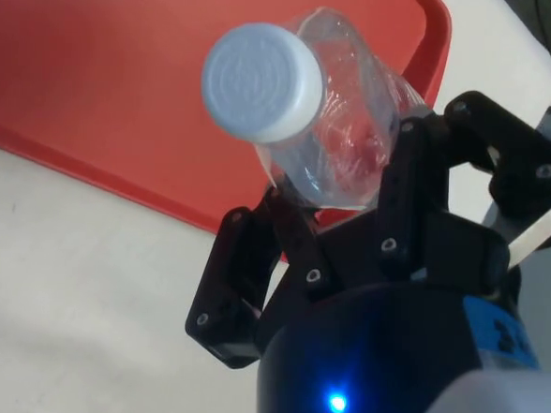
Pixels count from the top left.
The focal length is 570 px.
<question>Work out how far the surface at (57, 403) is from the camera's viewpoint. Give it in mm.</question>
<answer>About 437 mm</answer>
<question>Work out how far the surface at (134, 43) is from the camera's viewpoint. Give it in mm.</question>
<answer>About 368 mm</answer>
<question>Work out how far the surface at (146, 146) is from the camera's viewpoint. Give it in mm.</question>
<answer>About 398 mm</answer>
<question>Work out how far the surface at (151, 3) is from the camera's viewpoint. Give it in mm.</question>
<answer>About 364 mm</answer>
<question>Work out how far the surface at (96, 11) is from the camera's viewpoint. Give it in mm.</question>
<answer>About 348 mm</answer>
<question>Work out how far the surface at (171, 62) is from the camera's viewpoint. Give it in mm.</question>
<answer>About 386 mm</answer>
